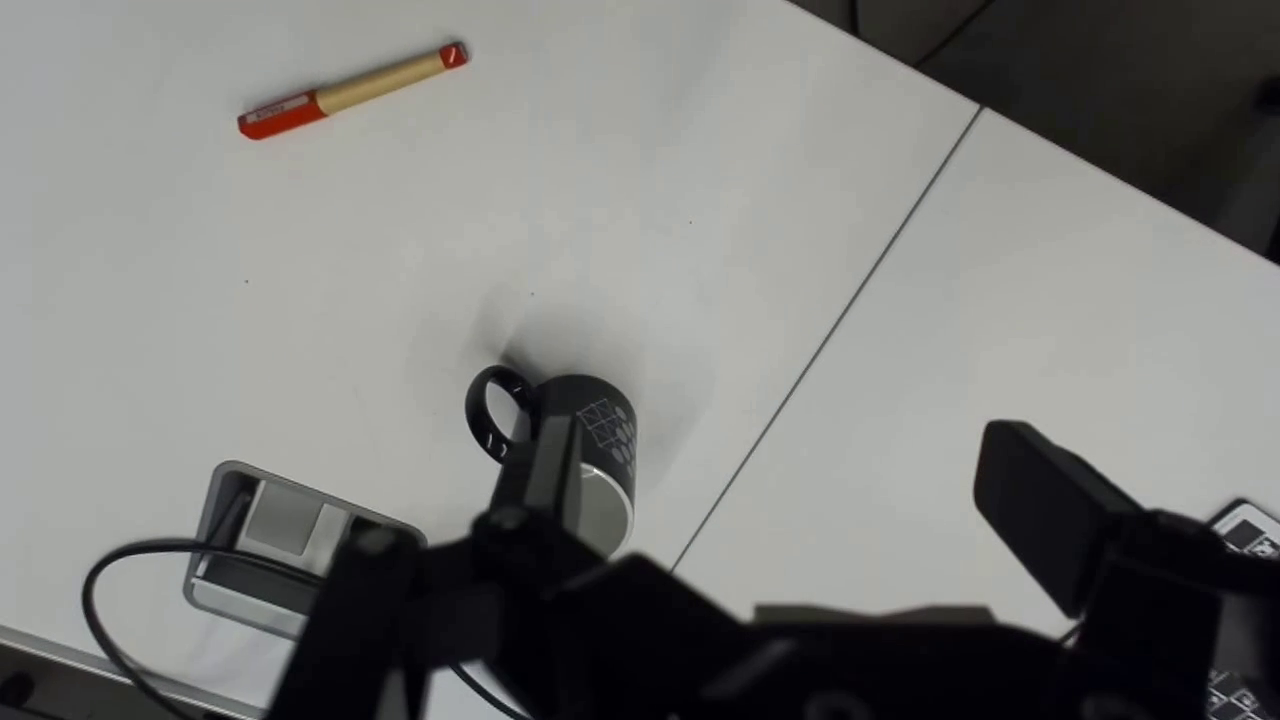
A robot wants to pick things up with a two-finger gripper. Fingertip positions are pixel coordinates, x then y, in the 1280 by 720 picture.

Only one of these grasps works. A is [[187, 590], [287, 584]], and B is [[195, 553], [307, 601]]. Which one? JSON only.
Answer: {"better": "B", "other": "finger_hits_object"}

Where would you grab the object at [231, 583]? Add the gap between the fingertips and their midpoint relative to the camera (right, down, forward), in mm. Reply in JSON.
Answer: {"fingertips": [[186, 568], [302, 611]], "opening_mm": 90, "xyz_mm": [-306, 177, 567]}

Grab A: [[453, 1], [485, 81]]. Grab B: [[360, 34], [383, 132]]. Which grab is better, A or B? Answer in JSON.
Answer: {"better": "B", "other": "slips"}

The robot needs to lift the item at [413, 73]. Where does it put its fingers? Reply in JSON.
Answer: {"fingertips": [[337, 56], [358, 133]]}

